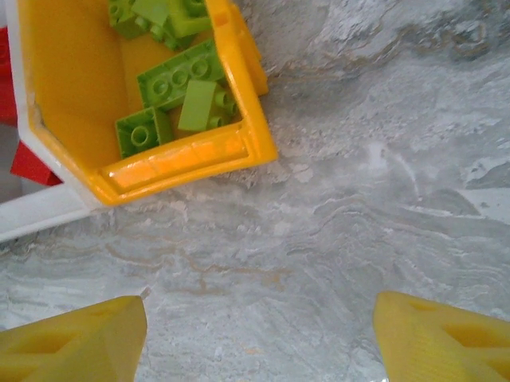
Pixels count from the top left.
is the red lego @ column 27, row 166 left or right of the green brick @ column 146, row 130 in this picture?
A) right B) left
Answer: B
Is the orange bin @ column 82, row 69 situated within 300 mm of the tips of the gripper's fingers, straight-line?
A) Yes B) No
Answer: A
